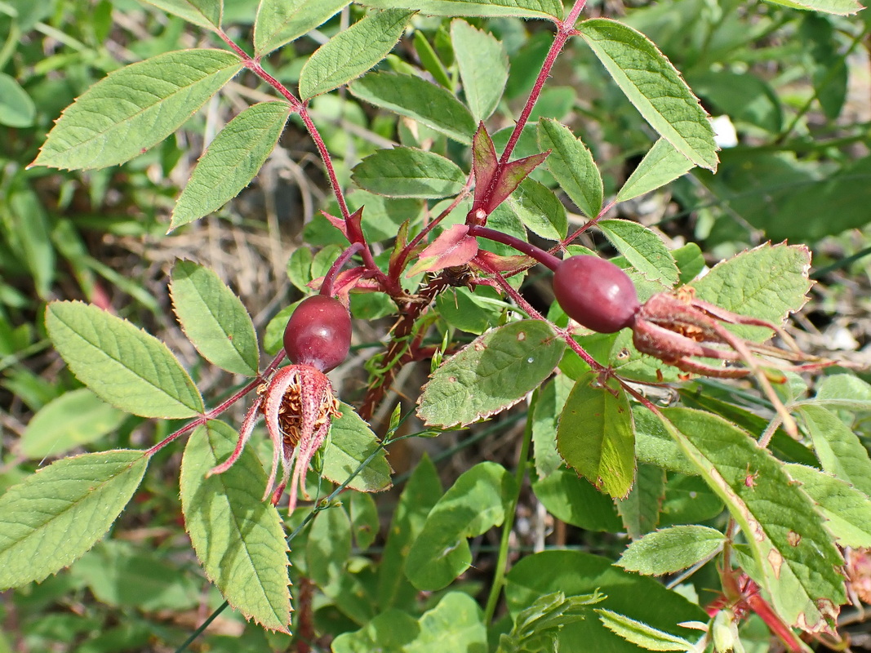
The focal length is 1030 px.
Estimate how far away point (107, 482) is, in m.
0.175
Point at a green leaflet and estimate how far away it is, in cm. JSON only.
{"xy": [766, 517], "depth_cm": 14.6}
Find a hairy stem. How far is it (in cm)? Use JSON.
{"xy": [508, 521], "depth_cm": 20.6}
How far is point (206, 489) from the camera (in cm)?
17.3
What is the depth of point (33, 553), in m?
0.169
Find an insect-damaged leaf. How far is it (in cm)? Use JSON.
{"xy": [491, 374], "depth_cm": 16.2}
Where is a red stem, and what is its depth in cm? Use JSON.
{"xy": [302, 115], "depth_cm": 17.8}
